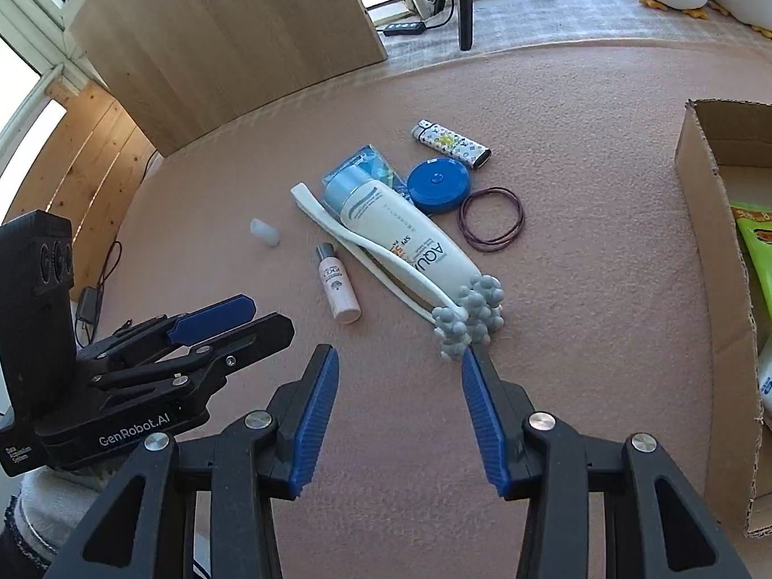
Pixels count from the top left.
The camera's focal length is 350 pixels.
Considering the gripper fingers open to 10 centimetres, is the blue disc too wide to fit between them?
no
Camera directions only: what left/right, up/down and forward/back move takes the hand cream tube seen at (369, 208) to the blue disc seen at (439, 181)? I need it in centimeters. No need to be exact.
5 centimetres right; 2 centimetres up; 1 centimetre forward
